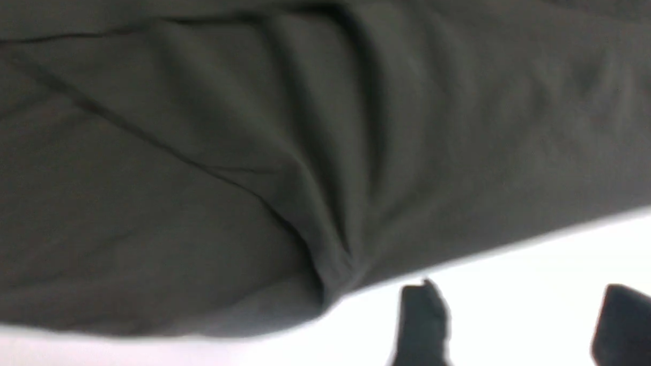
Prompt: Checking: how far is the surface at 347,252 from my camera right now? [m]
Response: It's 0.276 meters away.

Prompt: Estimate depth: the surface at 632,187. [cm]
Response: Maybe 28.7 centimeters.

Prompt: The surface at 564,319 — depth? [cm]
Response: Depth: 27.2 centimeters.

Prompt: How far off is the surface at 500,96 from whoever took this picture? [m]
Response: Approximately 0.300 meters.

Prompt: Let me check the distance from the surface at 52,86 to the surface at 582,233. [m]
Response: Around 0.326 meters.

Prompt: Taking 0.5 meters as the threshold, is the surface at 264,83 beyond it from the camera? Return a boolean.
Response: false

